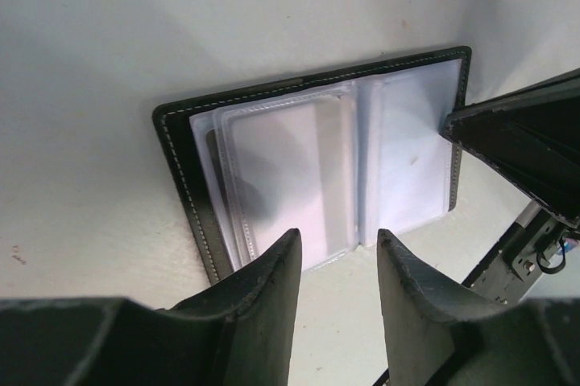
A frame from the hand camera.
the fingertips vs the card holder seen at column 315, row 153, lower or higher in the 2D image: Lower.
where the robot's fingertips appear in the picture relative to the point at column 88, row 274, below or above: Above.
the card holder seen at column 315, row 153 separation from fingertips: 4 cm.
